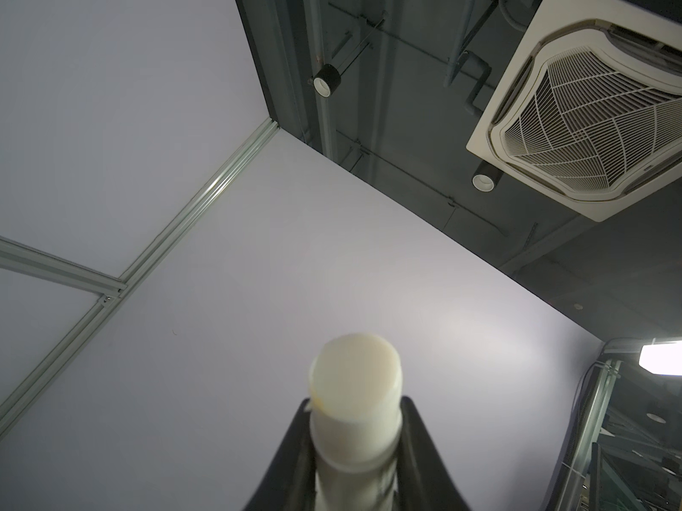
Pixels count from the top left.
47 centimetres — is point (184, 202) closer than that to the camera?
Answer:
no
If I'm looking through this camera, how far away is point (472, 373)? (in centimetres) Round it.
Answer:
64 centimetres
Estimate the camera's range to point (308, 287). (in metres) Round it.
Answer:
0.71 metres
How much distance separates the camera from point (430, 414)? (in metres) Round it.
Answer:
0.61 metres
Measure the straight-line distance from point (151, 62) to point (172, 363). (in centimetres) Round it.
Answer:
56 centimetres
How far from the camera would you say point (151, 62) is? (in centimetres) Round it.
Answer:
52 centimetres
